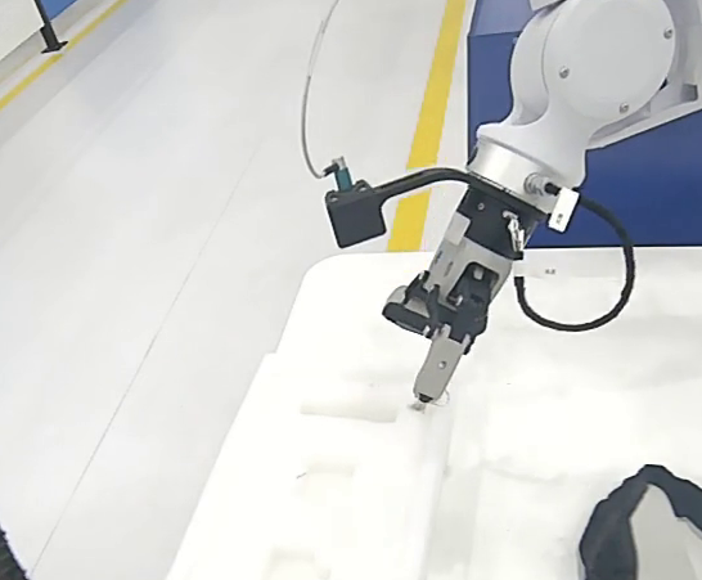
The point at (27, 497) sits 4.4 ft from the camera.
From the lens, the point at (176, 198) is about 7.7 ft away.
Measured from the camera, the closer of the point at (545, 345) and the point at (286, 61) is the point at (545, 345).
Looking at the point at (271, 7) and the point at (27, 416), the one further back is the point at (271, 7).
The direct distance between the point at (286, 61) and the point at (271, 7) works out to 2.9 ft.
